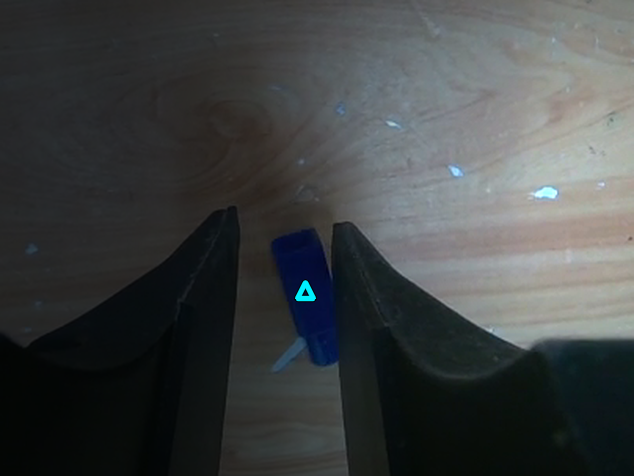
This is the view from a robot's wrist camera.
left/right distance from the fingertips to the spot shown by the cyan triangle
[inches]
right 0.2
